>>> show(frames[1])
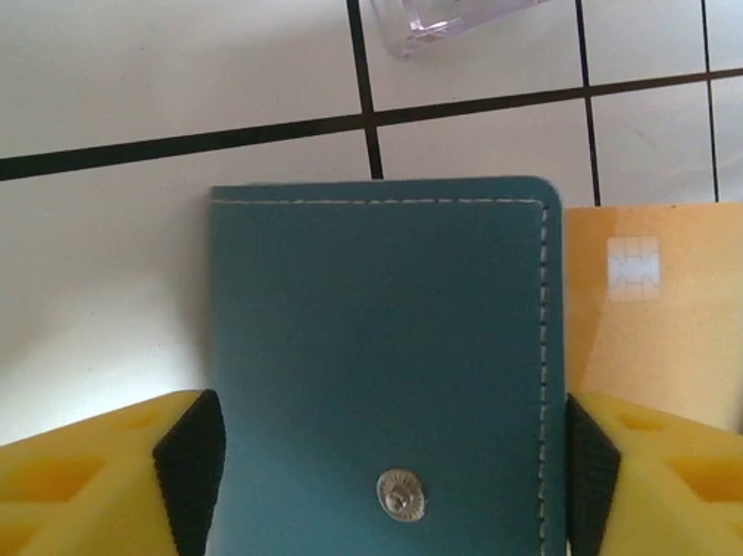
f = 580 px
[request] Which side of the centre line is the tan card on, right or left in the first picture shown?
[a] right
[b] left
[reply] a
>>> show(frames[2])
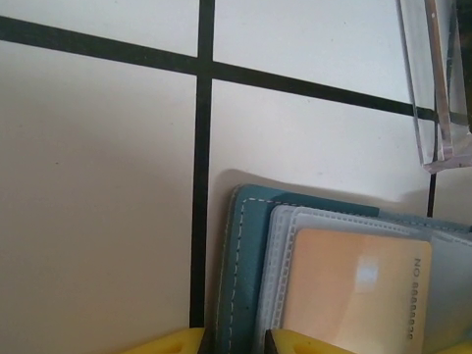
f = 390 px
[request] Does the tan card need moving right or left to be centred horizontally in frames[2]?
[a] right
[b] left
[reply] b
